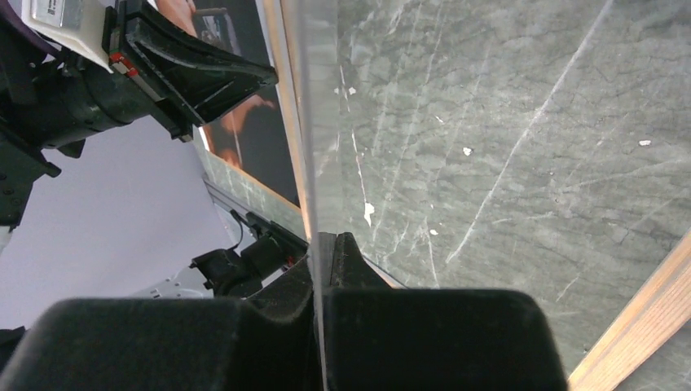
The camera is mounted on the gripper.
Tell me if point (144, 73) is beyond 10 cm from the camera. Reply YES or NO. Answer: YES.
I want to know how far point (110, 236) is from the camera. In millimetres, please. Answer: Approximately 691 mm.
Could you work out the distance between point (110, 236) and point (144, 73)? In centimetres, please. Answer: Approximately 56.5 cm.
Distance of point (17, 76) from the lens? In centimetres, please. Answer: Approximately 25.4 cm.
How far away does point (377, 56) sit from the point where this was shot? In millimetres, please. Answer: Approximately 261 mm.
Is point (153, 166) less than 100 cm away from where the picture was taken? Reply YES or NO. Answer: YES.
